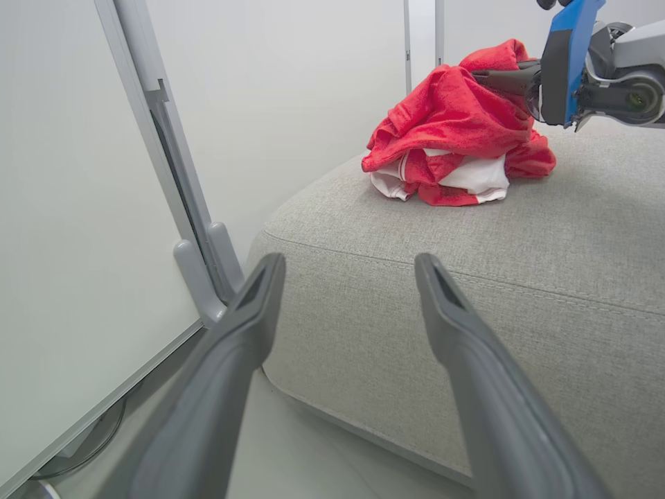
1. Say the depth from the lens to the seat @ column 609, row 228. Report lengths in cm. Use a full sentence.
Relative to the camera, the seat @ column 609, row 228 sits at a depth of 24.6cm.
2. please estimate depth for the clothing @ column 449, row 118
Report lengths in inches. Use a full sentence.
Measured from the camera, the clothing @ column 449, row 118 is 11.7in away.
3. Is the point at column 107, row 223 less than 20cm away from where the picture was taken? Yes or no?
no
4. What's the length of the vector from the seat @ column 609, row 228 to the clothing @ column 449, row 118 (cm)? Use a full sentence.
The real-world distance between the seat @ column 609, row 228 and the clothing @ column 449, row 118 is approximately 16.1cm.
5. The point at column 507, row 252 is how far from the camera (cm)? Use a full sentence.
Along the camera's viewing axis, the point at column 507, row 252 is 25.9cm out.
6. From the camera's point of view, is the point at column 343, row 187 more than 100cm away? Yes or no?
no
